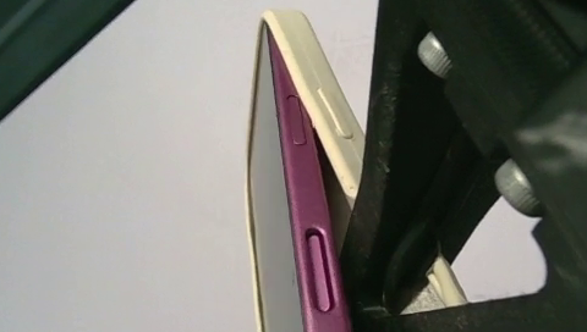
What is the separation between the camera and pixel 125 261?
57.7 cm

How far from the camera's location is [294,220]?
10.0cm

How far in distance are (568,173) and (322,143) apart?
73mm

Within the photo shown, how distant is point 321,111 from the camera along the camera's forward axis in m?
0.12

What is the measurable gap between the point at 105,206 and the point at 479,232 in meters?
0.40

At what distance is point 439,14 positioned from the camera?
0.06m

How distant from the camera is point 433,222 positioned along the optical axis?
9.5cm

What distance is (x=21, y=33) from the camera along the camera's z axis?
222.2 cm

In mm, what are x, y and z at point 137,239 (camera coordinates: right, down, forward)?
(-167, 80, 576)

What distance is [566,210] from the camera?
43 millimetres

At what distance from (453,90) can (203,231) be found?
1.637 ft

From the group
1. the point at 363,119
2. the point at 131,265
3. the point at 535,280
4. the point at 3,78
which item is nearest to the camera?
the point at 535,280

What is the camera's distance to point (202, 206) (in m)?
0.55

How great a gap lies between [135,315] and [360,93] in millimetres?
329

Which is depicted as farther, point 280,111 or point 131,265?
point 131,265

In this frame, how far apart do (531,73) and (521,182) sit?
0.039 feet

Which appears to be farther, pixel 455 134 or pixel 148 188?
pixel 148 188

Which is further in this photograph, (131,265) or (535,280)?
(131,265)

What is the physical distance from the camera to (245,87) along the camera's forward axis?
1.823 feet

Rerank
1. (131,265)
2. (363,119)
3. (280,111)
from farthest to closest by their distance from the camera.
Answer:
(131,265)
(363,119)
(280,111)

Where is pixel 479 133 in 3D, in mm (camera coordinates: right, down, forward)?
(22, -4, 62)

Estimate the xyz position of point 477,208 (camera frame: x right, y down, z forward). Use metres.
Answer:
(0.036, 0.008, 0.100)

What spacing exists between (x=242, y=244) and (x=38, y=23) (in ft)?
6.62
